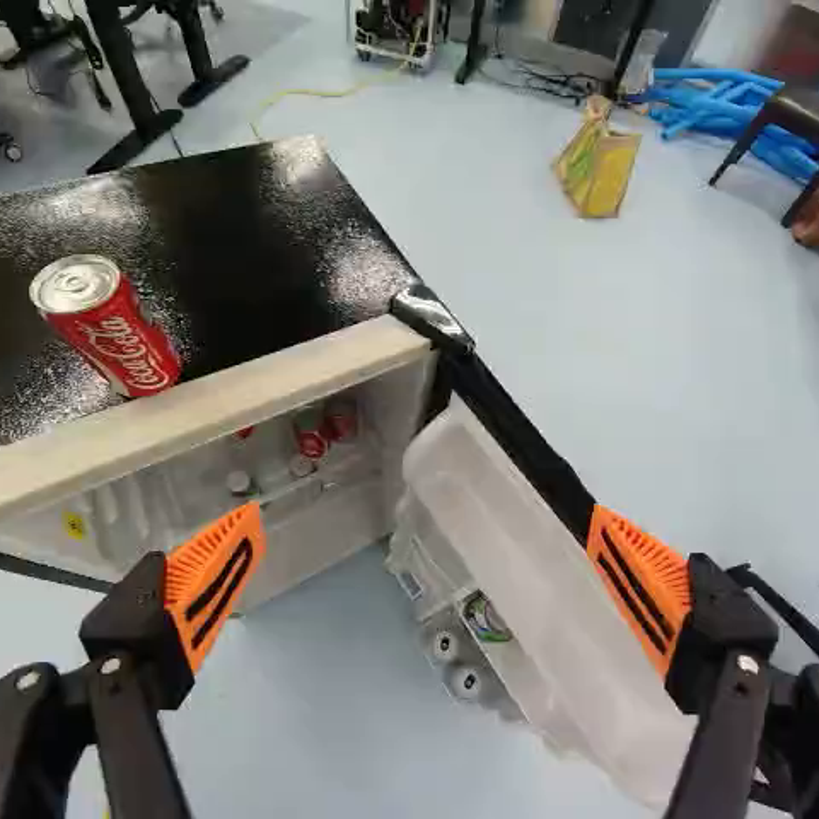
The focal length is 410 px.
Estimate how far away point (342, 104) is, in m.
2.180
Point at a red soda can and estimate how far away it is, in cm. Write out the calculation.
Location: (81, 294)
Edges: (80, 353), (136, 298)
Span in the image = √((136 − 80)² + (353 − 298)²) = 78 px
Physical span ≈ 5.5 cm
Distance from the camera = focal length × physical span / span in the image = 410 × 5.5 / 78 = 28.9 cm
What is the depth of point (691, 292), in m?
1.783
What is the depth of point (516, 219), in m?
1.876
